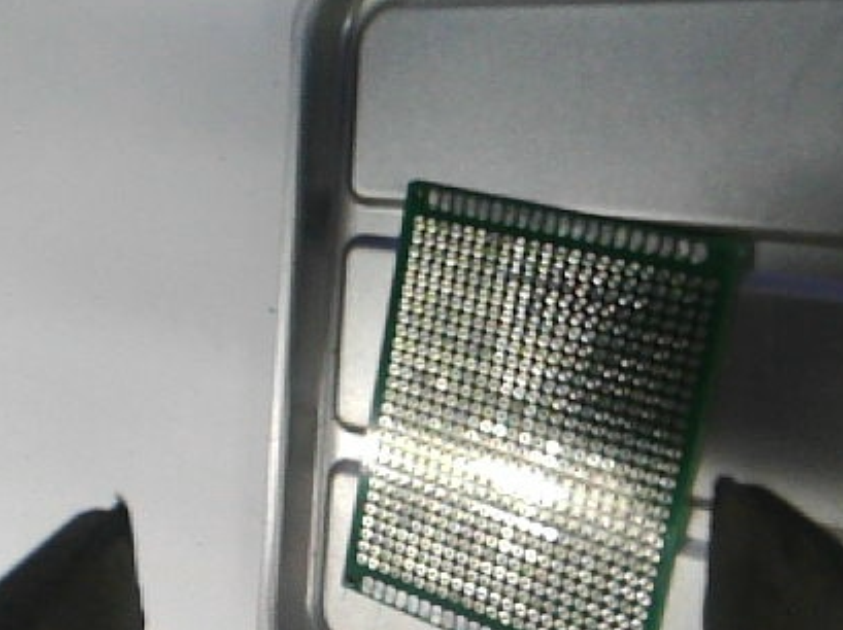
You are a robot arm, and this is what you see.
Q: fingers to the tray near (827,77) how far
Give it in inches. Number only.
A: 3.7
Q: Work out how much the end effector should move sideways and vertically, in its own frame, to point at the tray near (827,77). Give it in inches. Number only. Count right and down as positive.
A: (2.3, -1.9)
